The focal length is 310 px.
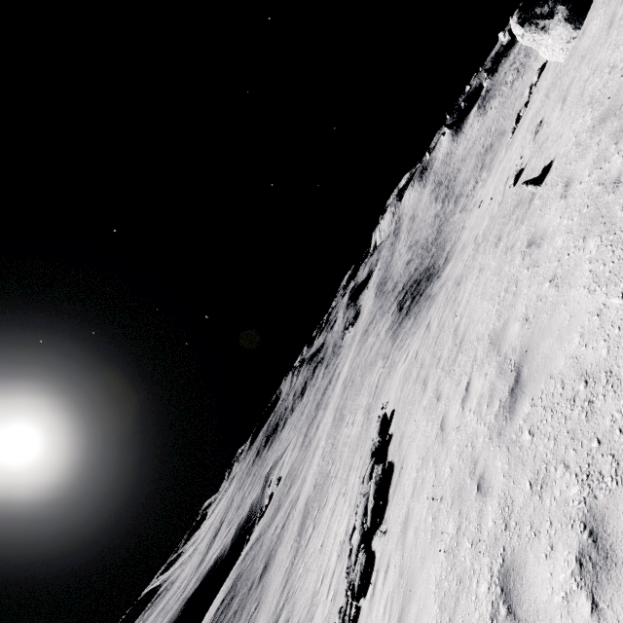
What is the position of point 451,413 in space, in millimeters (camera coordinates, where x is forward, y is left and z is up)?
(6562, -2943, -2143)

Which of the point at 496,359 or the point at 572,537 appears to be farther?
the point at 496,359

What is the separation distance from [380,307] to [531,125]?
194 ft

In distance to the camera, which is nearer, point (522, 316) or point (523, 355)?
point (523, 355)

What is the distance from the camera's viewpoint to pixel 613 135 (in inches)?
181

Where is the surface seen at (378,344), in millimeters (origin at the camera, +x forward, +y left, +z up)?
(40531, -8676, -4243)

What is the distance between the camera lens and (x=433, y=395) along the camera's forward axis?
8766 mm

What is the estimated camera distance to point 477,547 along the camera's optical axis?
3.54 metres

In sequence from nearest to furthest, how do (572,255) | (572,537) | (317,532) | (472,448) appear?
1. (572,537)
2. (572,255)
3. (472,448)
4. (317,532)

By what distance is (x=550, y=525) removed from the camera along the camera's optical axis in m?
2.61

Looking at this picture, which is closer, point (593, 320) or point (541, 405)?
point (593, 320)

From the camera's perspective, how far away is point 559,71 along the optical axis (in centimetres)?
1246

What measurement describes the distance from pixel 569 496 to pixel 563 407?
881mm

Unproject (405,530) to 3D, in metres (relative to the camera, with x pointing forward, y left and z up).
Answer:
(6.31, -1.90, -4.43)

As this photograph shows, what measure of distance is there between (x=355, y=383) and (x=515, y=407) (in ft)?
128

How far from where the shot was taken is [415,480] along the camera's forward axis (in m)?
6.96

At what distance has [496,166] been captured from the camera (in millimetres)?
31531

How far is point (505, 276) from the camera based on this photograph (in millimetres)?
6953

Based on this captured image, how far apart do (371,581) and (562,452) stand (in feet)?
24.4

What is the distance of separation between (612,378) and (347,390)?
45.5 meters

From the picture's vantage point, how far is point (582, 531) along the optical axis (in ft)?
7.48

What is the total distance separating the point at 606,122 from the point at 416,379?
9675 mm

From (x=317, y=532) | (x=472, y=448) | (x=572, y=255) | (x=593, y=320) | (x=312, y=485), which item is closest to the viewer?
(x=593, y=320)
